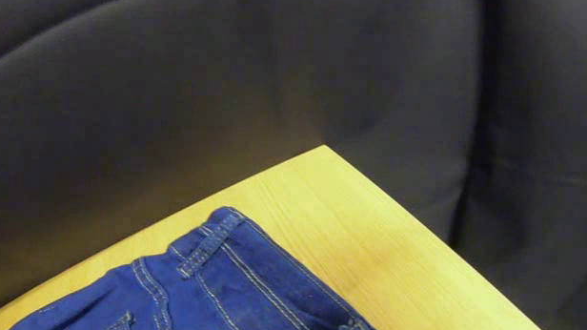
camera range to point (294, 84) (centimetres)	24.1
point (422, 24) observed depth (centimetres)	25.7
point (204, 2)/point (456, 208) farther from lens	point (456, 208)
distance camera to point (364, 112) (centimetres)	29.4
depth of point (238, 82) (centimetres)	21.8
3D dist point (364, 112) to point (456, 208) (centimetres)	32.1
point (69, 254) observed depth (centimetres)	22.1
